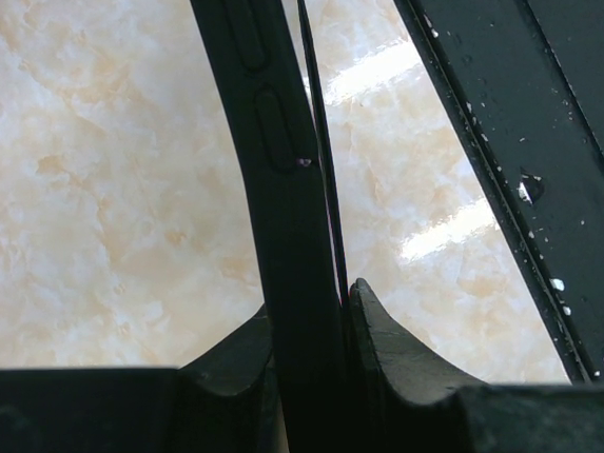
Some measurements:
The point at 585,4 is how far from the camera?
28.2 cm
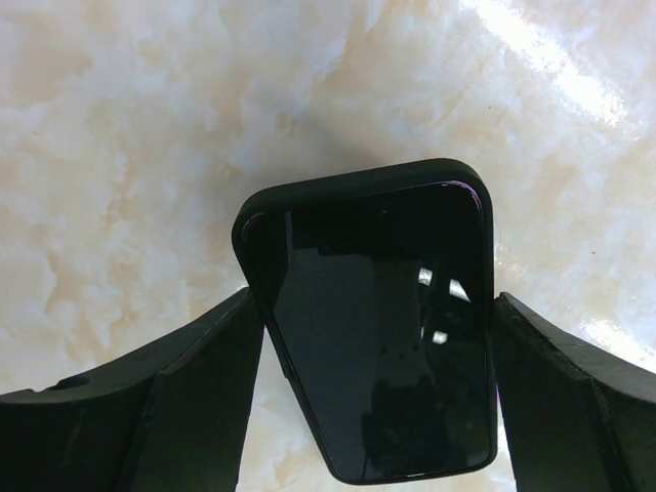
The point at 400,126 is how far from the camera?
16.4 cm
